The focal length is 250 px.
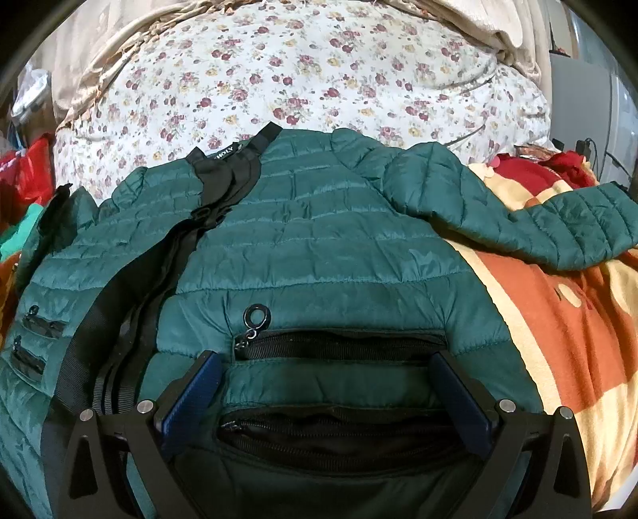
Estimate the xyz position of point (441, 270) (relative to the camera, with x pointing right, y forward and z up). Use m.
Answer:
(0.075, 0.141, 0.008)

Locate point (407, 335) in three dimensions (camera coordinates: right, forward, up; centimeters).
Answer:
(4.0, 10.7, -2.4)

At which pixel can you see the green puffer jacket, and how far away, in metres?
[319, 240], 0.174 metres

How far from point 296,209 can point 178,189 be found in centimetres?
21.1

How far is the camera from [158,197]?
28.8 cm

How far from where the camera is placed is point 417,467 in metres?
0.069

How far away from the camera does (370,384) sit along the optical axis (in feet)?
0.300

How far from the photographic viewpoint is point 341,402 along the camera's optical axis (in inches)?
3.38

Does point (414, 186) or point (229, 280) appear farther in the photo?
point (414, 186)

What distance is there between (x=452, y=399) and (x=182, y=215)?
0.299m

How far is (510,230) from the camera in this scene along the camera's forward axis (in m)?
0.190

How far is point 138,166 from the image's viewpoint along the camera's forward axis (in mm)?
376

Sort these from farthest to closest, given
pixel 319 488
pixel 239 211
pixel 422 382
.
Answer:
pixel 239 211 > pixel 422 382 > pixel 319 488

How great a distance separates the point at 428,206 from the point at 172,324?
0.217 meters

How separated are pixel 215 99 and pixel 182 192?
0.246m

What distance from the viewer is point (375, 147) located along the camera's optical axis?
0.294m

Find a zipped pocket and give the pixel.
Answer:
[339, 345]

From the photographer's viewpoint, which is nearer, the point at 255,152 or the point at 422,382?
the point at 422,382

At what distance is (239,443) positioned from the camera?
0.255ft

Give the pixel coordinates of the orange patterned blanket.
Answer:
[558,327]
